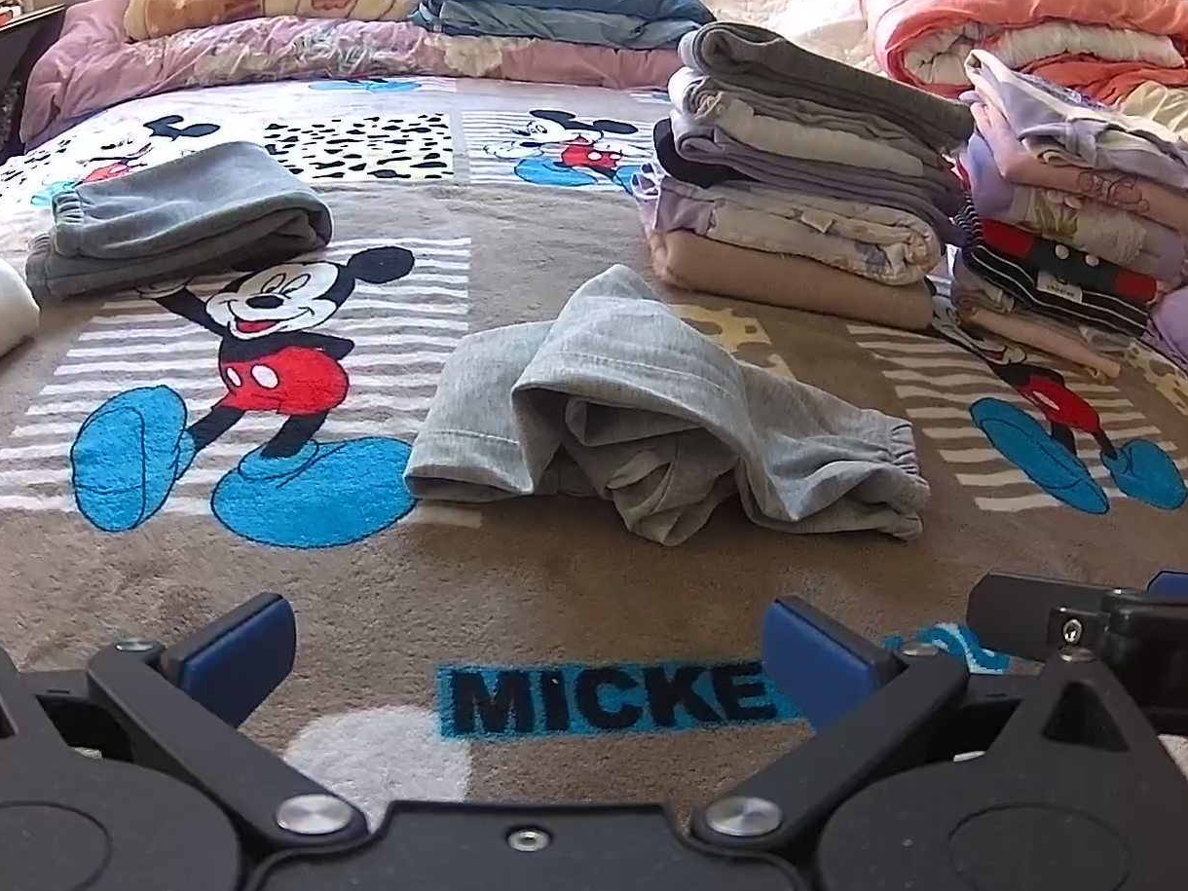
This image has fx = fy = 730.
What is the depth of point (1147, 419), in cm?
48.0
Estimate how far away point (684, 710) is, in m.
0.279
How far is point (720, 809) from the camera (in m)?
0.060
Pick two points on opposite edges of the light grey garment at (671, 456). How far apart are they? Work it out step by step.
True size ~ 10.4 cm
Opposite edges: (655, 541), (696, 331)
Size in pixels = sqrt((696 - 655)**2 + (541 - 331)**2) = 214 px
